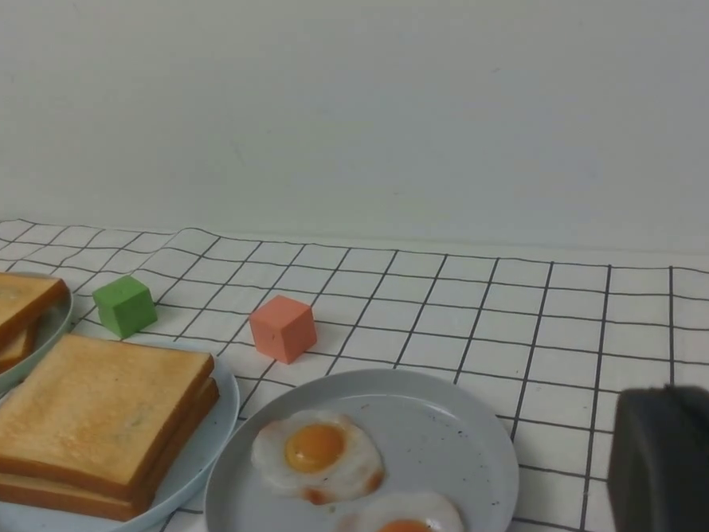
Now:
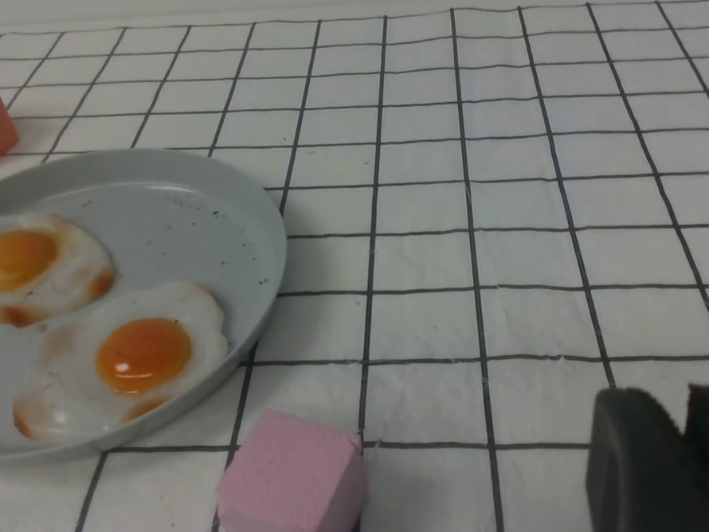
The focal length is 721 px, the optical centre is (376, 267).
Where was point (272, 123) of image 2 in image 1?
[508, 355]
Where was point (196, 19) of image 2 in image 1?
[452, 249]
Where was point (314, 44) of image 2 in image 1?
[546, 285]
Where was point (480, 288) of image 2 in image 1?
out of view
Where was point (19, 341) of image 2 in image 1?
[316, 517]
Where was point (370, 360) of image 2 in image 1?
out of view
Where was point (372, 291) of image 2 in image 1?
[583, 531]
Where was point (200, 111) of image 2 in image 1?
[451, 335]
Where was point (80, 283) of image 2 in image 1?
[361, 478]
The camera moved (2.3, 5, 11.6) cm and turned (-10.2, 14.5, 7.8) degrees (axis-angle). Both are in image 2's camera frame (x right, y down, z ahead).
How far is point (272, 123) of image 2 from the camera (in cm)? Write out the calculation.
Same point in image 1: (508, 355)
Lens distortion: small
Without the rotation = (508, 355) rotated by (10.2, -14.5, -7.8) degrees = (326, 220)
Disparity in y = 220 - 123 = 97 px
Pixels from centre = 220 - 267 = -47 px
Depth = (focal length · move down - pixels from centre · move ahead) / disparity = (721 · 5 - (-47) · 11.6) / 97 = (3605 - (-545.2)) / 97 = 4150.2 / 97 = 42.8 cm
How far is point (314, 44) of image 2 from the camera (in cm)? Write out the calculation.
Same point in image 1: (546, 285)
Lens distortion: small
Without the rotation = (546, 285) rotated by (10.2, -14.5, -7.8) degrees = (354, 146)
Disparity in y = 146 - 44 = 102 px
Pixels from centre = 146 - 267 = -121 px
Depth = (focal length · move down - pixels from centre · move ahead) / disparity = (721 · 5 - (-121) · 11.6) / 102 = (3605 - (-1403.6)) / 102 = 5008.6 / 102 = 49.1 cm
